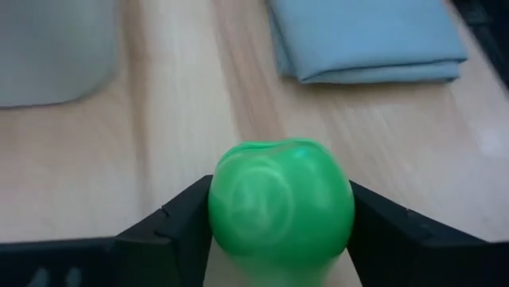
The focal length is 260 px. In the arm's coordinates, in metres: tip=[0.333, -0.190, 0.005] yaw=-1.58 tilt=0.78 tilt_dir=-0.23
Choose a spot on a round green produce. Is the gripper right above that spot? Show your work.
Round green produce: pixel (280, 209)
Going straight down, the gripper lands at: (280, 191)
Error right in the picture ≈ -0.011 m
Error up in the picture ≈ -0.014 m
Picture right, in the arm's axes = (cos(yaw), sin(yaw)) = (cos(-1.58), sin(-1.58)) = (-0.009, -1.000)
Picture up, in the arm's axes = (-sin(yaw), cos(yaw)) = (1.000, -0.009)
Move = error right * picture right + error up * picture up = -0.011 * (-0.009, -1.000) + (-0.014) * (1.000, -0.009) = (-0.014, 0.011) m
Target = tip + move = (0.333, -0.190) + (-0.014, 0.011) = (0.319, -0.179) m
Length of the move = sqrt((-0.014)^2 + 0.011^2) = 0.018 m
Lined up (within 0.02 m)? 0.018 < 0.02, so yes
